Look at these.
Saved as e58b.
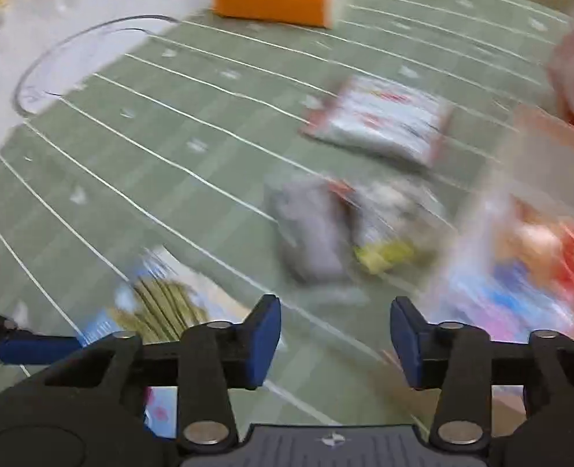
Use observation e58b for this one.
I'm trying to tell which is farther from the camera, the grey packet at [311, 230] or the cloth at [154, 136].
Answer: The cloth
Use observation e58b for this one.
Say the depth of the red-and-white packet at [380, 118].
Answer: 32.9 centimetres
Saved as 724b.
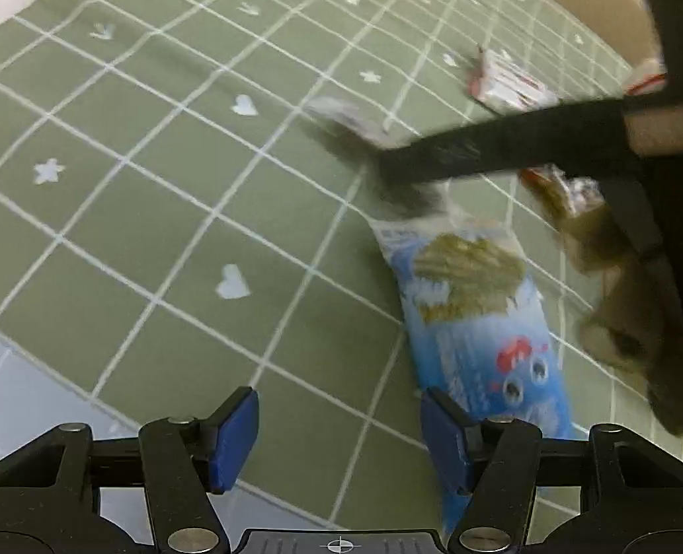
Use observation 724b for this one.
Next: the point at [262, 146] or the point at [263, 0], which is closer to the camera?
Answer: The point at [262, 146]
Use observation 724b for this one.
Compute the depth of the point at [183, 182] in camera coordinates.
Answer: 22.1 centimetres
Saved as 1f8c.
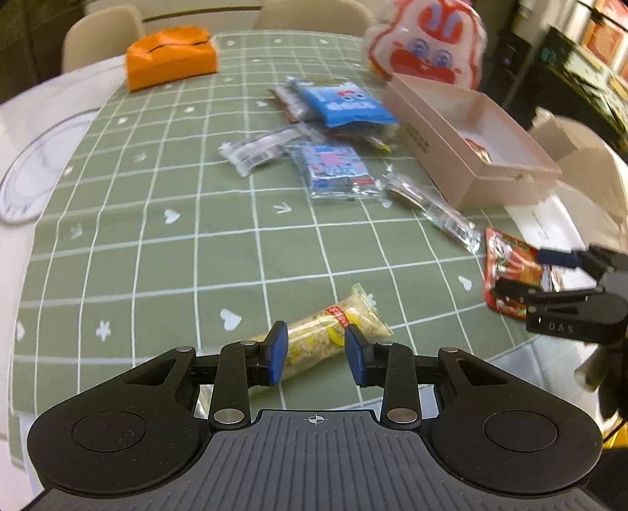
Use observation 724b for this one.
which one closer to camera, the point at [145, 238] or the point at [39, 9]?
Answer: The point at [145, 238]
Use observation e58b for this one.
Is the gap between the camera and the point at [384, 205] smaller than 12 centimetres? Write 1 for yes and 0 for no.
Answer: 0
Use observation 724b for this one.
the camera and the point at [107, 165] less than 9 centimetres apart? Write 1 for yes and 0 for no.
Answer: 0
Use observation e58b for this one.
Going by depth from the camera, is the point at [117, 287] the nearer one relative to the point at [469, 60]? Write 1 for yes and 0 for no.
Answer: 1
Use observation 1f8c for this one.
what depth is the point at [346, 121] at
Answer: 29.2 centimetres
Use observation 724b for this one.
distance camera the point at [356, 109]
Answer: 30.0 centimetres
